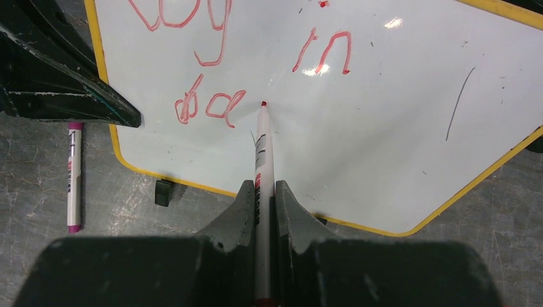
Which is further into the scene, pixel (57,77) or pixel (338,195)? pixel (338,195)
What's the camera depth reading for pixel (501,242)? 13.0 inches
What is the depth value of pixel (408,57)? 6.3 inches
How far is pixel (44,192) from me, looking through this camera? 10.6 inches
